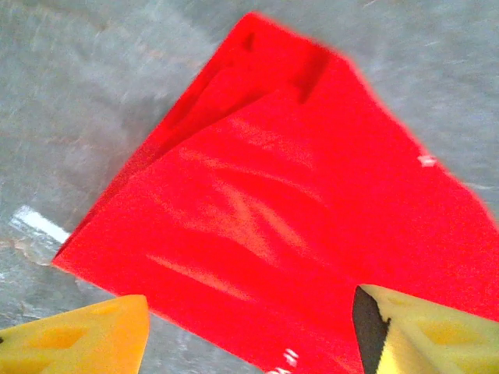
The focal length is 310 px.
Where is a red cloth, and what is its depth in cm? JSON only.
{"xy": [277, 192], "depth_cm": 16.2}
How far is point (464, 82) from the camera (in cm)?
21.6
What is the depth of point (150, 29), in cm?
15.4
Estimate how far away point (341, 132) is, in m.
0.181
